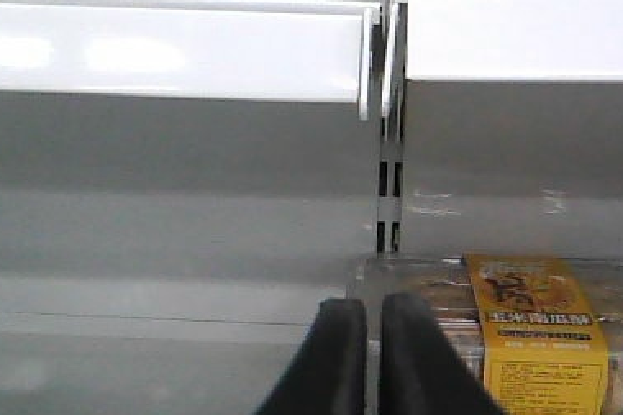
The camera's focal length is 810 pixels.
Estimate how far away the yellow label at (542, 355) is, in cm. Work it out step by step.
Physical span ≈ 7.4 cm
Edge pixels: (482, 364), (607, 347)
Span in pixels = √((607 − 482)² + (364 − 347)²) = 126 px
Depth = focal length × physical span ÷ span in pixels = 810 × 7.4 ÷ 126 = 47.6 cm
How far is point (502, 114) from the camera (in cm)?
61.7
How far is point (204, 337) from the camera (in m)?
0.673
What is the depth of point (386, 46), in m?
0.253
